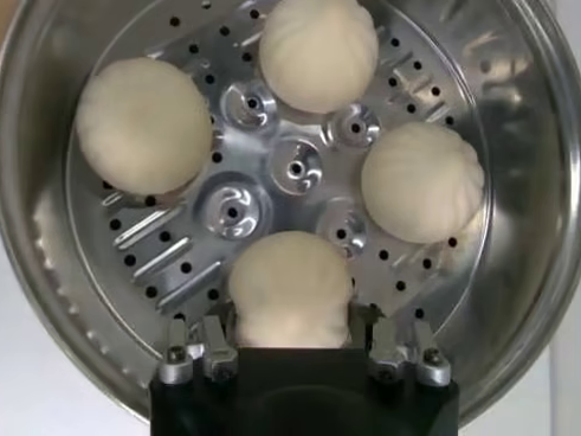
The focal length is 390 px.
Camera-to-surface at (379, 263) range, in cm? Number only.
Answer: 26.4
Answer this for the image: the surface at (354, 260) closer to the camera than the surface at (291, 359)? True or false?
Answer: False.
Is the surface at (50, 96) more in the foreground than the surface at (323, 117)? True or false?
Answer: True.
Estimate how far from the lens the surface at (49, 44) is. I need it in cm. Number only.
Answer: 17.7
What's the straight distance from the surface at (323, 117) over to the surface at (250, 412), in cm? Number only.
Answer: 18.1
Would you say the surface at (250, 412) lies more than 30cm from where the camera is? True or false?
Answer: False.
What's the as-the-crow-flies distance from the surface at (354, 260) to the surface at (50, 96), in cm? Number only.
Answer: 20.0
